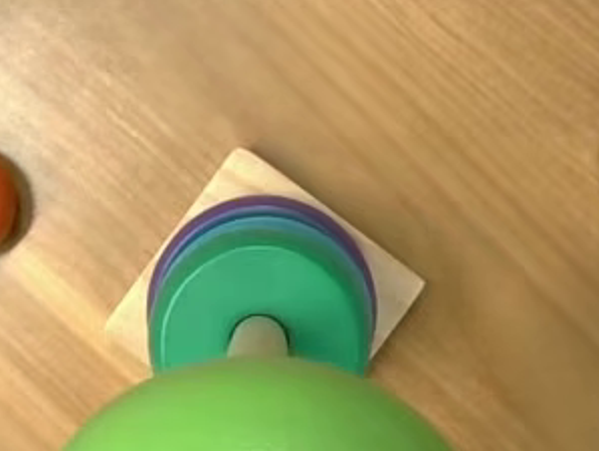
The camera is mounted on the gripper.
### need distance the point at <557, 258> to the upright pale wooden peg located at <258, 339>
16.3 cm

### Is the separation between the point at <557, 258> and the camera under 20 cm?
no

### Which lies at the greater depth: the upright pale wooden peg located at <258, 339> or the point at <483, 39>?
the point at <483, 39>

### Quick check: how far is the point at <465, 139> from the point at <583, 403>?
11.1 cm

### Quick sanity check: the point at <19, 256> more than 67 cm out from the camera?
no

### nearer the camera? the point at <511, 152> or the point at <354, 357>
the point at <354, 357>

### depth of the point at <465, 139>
29.9 cm

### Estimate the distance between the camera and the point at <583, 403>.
30.4 cm

